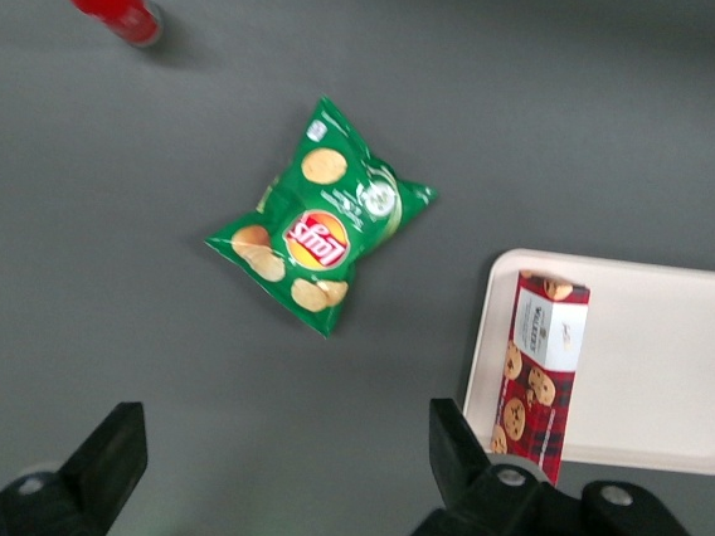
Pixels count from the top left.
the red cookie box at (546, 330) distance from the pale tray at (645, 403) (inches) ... 9.2
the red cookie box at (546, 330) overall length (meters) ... 0.208
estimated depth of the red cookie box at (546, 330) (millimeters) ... 521
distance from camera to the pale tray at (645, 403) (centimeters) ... 62.6
